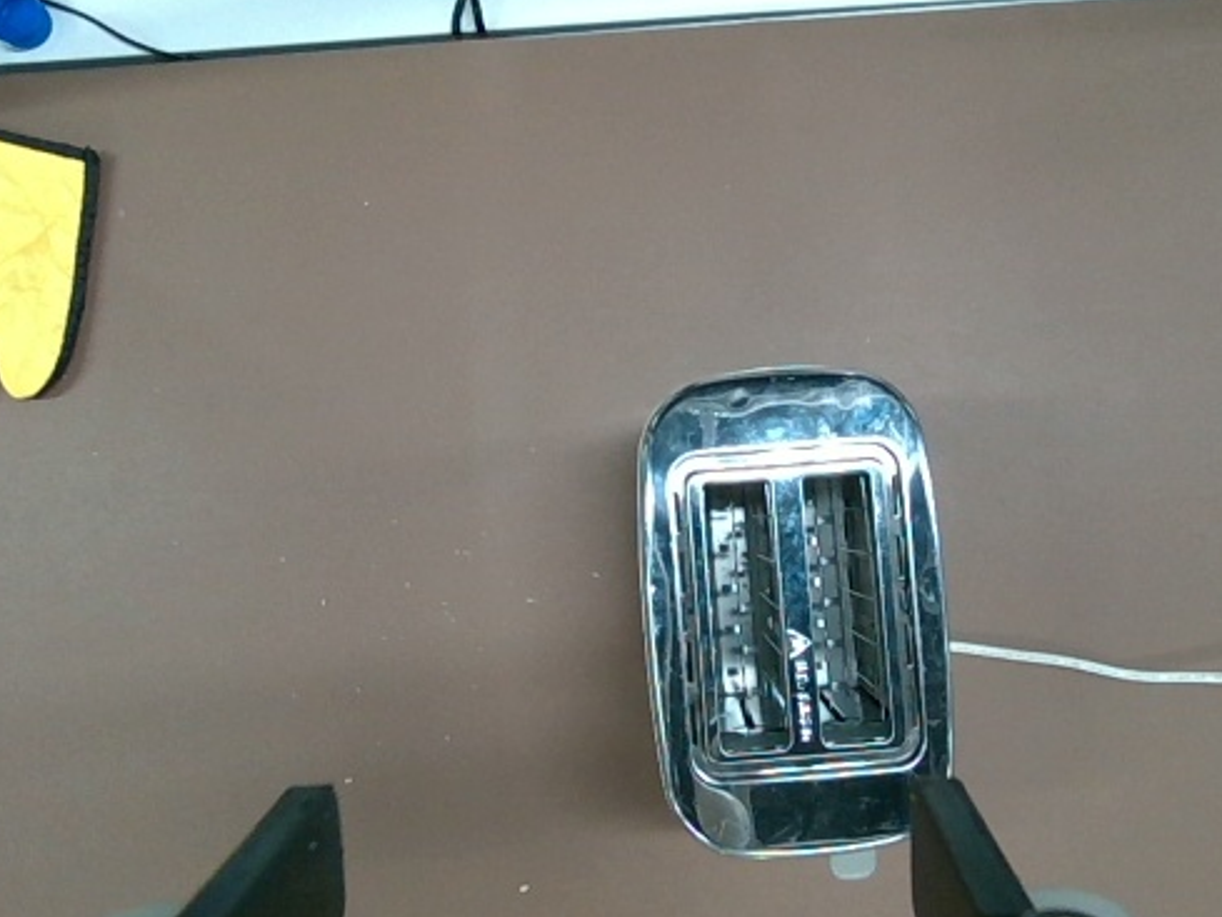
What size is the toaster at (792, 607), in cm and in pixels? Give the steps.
Actual size: about 24.5 cm
Opposite edges: (769, 370), (817, 853)
Size in the image = sqrt((817 - 769)^2 + (853 - 370)^2) = 485 px
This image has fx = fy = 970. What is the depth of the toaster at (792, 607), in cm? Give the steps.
Distance = focal length * actual size / size in the image = 970 * 24.5 / 485 = 49.0 cm
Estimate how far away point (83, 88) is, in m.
0.693
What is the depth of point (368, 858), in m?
0.656
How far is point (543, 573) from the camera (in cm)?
67.2
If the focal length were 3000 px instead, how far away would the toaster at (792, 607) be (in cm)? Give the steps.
Distance = focal length * actual size / size in the image = 3000 * 24.5 / 485 = 151.5 cm
